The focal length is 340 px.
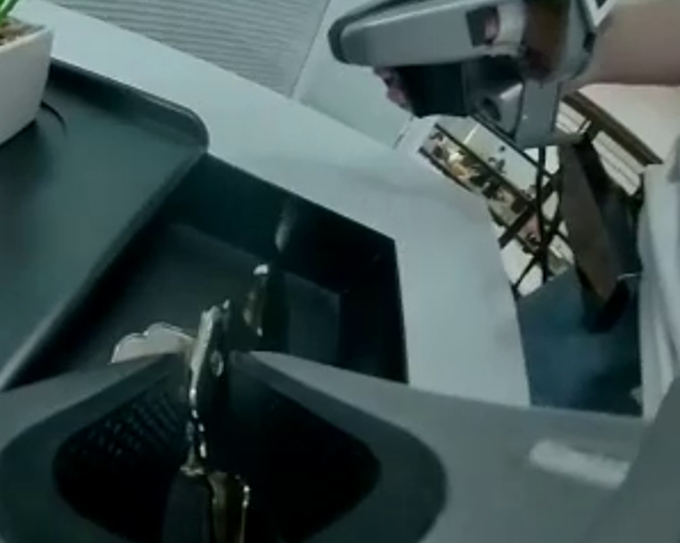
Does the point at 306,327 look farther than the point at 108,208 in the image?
Yes

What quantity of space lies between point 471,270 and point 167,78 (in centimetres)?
36.8

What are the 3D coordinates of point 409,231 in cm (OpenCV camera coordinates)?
(6.2, -3.4, 32.2)

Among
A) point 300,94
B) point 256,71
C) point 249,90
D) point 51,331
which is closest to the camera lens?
point 51,331

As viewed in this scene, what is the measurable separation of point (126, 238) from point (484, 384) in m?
0.240

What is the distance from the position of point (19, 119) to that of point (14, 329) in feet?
0.310

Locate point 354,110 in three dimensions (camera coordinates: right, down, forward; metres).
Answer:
(0.094, -0.658, 1.385)

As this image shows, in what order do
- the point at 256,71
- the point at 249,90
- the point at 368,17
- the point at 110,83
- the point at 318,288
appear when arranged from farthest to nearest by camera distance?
the point at 256,71 > the point at 249,90 > the point at 318,288 > the point at 368,17 > the point at 110,83

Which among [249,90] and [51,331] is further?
[249,90]

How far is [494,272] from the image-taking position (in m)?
0.349

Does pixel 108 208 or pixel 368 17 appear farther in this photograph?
pixel 368 17

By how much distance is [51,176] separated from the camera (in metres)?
0.094

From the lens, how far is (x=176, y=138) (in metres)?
0.142

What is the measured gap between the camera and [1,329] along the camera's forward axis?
62 mm

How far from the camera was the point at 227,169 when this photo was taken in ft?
0.525

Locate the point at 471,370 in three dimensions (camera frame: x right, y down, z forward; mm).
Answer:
(89, 67, 249)

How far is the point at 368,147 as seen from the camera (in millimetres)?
407

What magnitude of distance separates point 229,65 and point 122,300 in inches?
38.54

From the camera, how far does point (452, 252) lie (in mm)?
335

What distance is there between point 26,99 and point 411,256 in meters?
0.283

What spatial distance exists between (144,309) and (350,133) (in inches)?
13.52

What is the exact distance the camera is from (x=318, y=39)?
0.993 m

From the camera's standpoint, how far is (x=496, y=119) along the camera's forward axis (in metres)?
0.220
